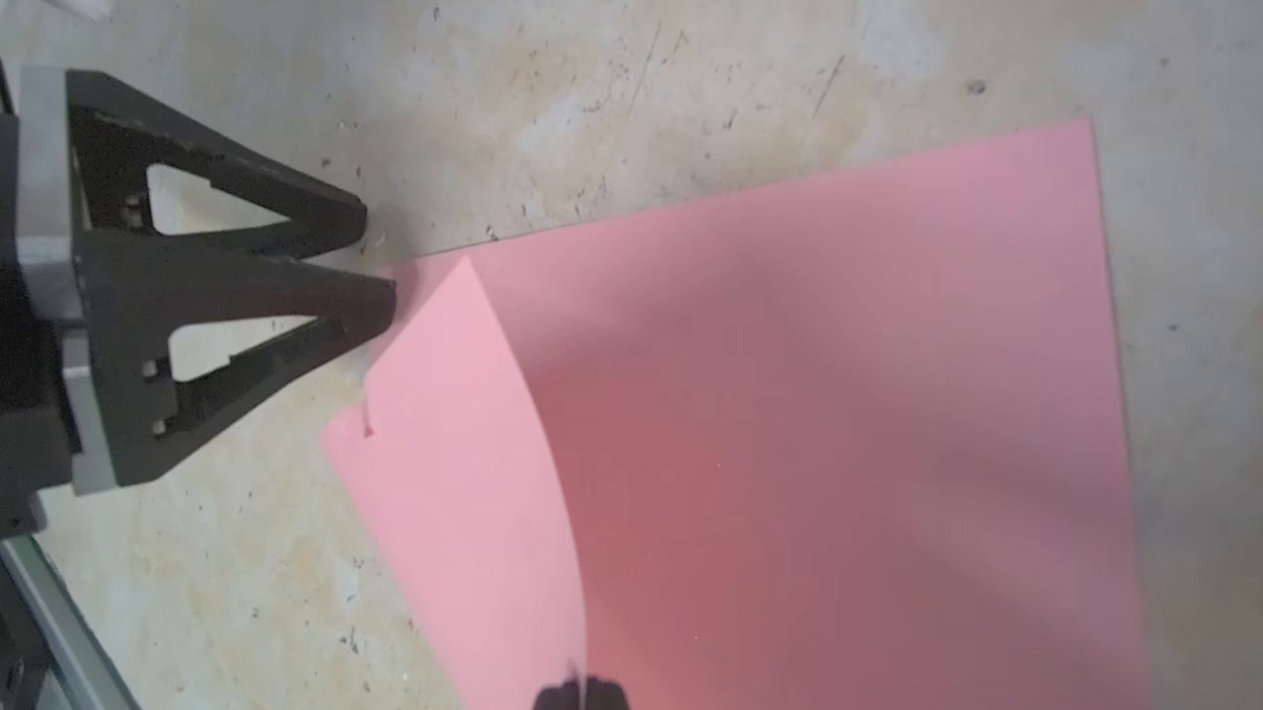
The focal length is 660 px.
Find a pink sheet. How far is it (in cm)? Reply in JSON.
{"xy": [818, 406], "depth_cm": 13.4}
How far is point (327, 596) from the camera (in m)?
0.22
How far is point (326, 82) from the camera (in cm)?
24.0
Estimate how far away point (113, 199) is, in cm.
17.8
